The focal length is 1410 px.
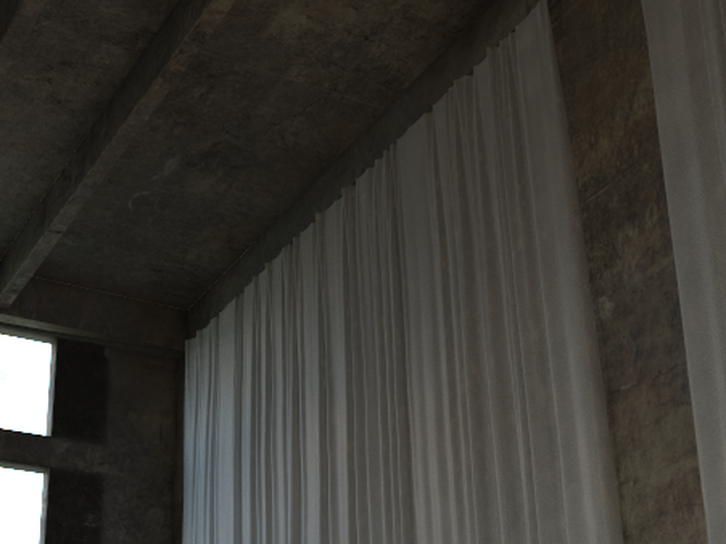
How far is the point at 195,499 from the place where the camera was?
54.7 ft

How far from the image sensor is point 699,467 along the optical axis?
9283 millimetres

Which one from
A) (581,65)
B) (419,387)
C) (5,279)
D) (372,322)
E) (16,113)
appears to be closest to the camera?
(581,65)

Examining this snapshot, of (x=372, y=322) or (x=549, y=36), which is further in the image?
(x=372, y=322)

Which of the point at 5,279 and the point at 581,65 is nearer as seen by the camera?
the point at 581,65

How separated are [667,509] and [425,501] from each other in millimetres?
2930

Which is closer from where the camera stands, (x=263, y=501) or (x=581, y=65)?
(x=581, y=65)

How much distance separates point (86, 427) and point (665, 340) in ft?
31.1

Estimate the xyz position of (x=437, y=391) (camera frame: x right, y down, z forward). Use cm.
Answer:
(65, 106, 1240)

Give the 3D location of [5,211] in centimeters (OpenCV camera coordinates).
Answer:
(-411, -68, 1638)

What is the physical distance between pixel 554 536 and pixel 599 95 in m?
3.58

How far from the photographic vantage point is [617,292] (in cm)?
1076

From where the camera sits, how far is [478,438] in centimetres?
1164

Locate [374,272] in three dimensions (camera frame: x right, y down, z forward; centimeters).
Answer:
(11, 2, 1389)

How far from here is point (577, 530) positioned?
10.2 metres

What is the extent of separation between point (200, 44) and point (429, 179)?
95.4 inches

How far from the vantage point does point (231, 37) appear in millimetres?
13727

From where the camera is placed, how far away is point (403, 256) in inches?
531

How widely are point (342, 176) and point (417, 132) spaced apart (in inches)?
73.4

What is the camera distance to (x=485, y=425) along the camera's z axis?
11.7 metres

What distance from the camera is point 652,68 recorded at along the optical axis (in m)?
10.7

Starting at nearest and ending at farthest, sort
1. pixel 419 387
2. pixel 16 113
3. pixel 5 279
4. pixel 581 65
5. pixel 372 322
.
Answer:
pixel 581 65
pixel 419 387
pixel 372 322
pixel 16 113
pixel 5 279

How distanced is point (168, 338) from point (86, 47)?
5.50 meters
